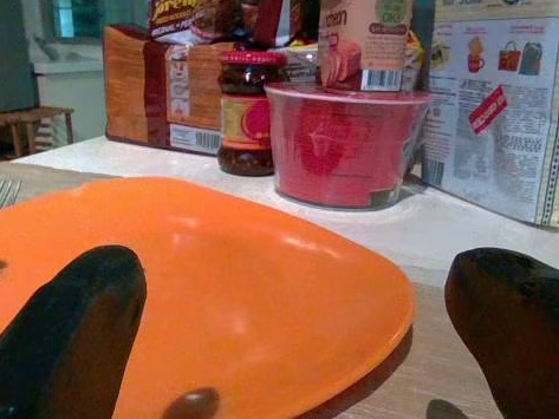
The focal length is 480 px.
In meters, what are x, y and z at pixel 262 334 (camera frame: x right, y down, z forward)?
(-0.007, 0.049, 0.182)

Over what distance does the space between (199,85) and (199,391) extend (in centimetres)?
38.7

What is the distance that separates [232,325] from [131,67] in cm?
40.6

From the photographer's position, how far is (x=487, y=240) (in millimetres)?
317

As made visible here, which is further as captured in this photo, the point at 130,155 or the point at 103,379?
the point at 130,155

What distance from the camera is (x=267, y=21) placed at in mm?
452

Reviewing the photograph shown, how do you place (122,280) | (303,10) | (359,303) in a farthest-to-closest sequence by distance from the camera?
(303,10) → (359,303) → (122,280)

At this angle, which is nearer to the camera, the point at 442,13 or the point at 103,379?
the point at 103,379

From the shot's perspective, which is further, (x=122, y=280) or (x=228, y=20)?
(x=228, y=20)

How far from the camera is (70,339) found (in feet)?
0.211

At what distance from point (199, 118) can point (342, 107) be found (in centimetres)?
21.3

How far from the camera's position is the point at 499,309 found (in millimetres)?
84

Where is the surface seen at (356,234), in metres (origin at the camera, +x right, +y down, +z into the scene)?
(0.051, 0.017, 0.316)

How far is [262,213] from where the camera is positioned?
0.278 meters

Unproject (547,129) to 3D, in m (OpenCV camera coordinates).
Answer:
(0.178, -0.053, 0.322)

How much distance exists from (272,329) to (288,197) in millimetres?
202

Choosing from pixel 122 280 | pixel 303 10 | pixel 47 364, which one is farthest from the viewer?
pixel 303 10

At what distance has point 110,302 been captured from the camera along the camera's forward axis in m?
0.079

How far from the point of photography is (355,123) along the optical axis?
13.09 inches

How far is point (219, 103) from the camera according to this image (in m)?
0.485

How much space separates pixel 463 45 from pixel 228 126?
8.02 inches

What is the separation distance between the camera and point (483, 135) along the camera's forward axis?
36.8 cm

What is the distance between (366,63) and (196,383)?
0.819ft
